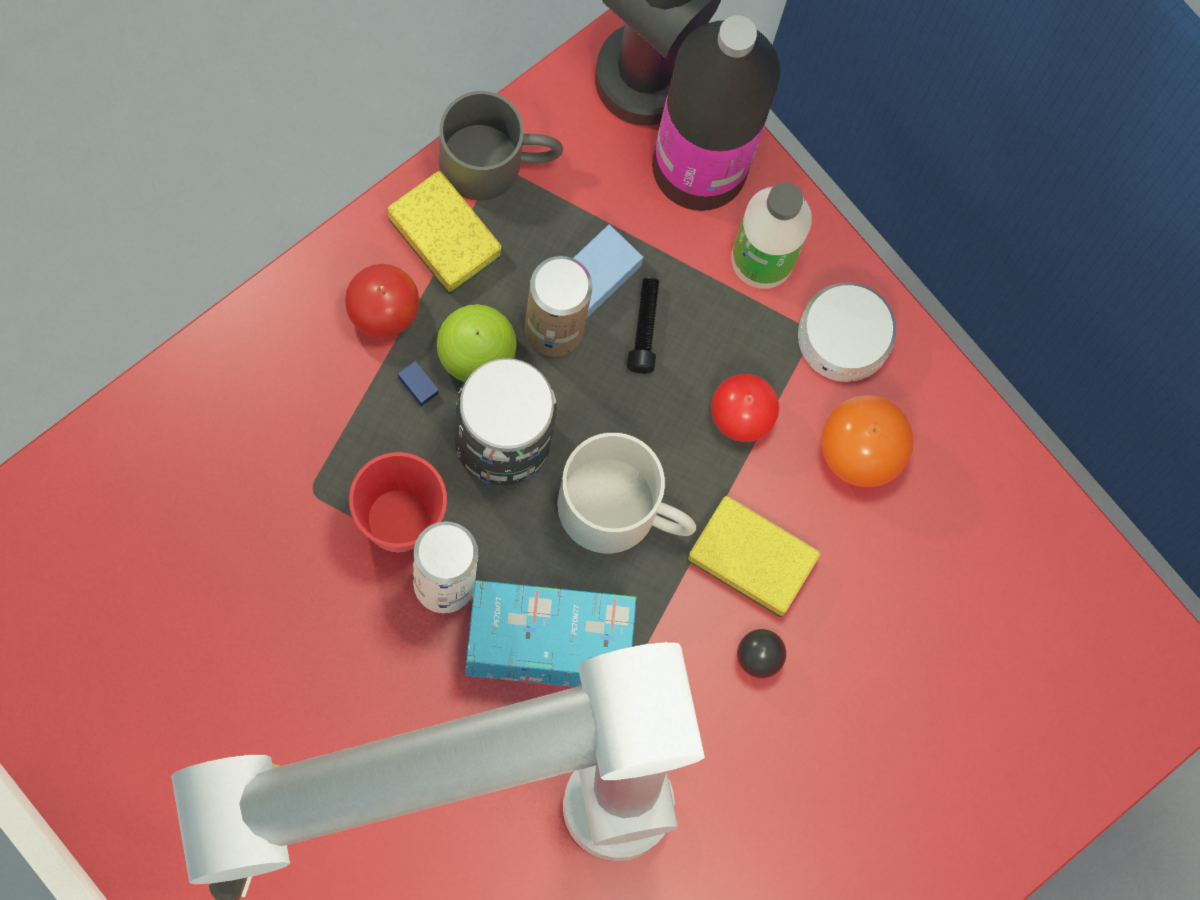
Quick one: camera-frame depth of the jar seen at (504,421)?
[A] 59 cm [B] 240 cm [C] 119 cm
[B]
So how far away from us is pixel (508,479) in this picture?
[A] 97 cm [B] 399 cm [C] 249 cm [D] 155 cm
[C]
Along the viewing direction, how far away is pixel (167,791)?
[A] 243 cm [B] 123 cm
[A]
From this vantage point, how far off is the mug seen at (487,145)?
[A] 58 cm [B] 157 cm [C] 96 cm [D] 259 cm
[D]
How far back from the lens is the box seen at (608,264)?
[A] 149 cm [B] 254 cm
[B]
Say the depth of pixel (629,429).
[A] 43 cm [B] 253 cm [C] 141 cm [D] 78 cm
[B]
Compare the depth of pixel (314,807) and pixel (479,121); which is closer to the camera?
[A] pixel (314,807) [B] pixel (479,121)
[A]
